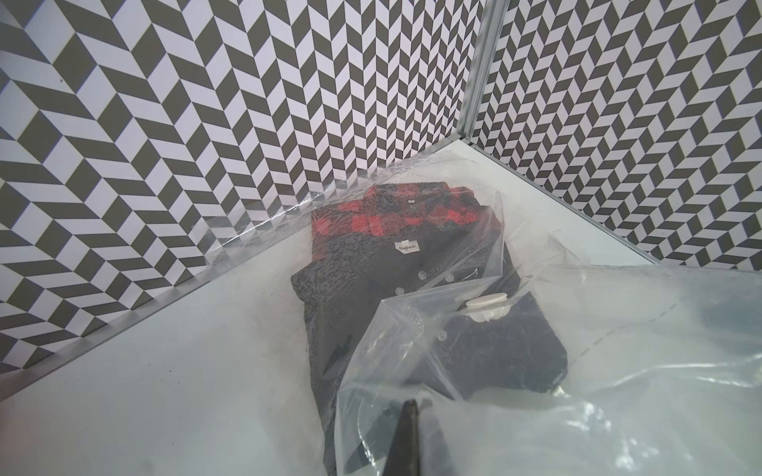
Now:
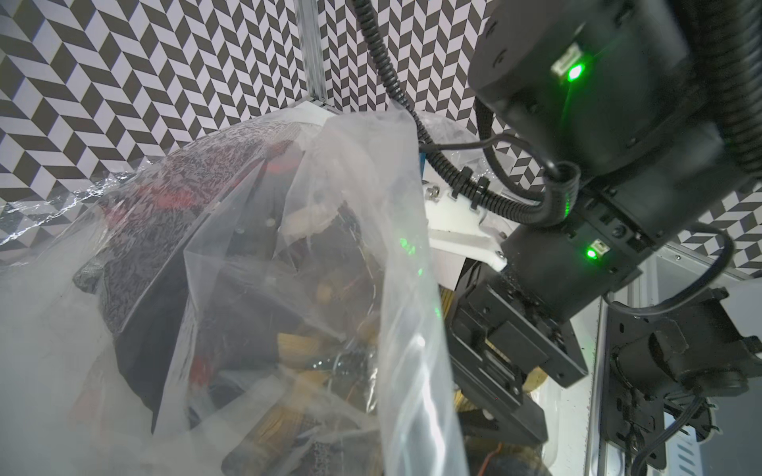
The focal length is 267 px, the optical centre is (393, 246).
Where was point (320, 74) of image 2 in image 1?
[473, 115]
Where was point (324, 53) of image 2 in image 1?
[484, 97]
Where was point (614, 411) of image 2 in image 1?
out of view
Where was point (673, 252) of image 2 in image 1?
out of view
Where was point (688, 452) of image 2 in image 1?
out of view
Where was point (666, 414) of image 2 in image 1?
out of view
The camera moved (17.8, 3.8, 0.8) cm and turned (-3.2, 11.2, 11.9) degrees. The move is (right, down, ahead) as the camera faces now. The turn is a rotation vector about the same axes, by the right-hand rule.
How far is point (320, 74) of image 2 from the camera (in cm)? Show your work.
Match in image 1: (473, 115)
Lens distortion: small, but non-square pixels can throw off triangulation
Depth by eye ≈ 61.2 cm
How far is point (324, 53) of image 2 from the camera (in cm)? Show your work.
Match in image 1: (484, 97)
Lens distortion: small, but non-square pixels can throw off triangulation
Depth by eye ≈ 59.2 cm
